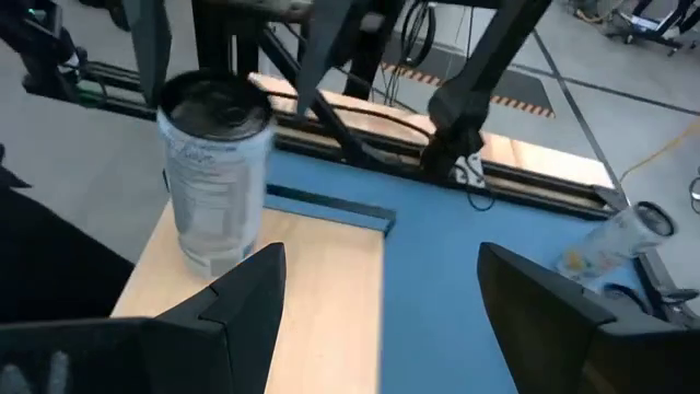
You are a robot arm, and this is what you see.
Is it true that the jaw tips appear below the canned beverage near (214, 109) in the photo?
yes

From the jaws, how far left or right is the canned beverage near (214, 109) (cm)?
7.5 to the left

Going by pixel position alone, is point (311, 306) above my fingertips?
no

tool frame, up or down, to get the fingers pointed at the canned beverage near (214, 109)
up

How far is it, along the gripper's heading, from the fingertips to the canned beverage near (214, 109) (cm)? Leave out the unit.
6.9

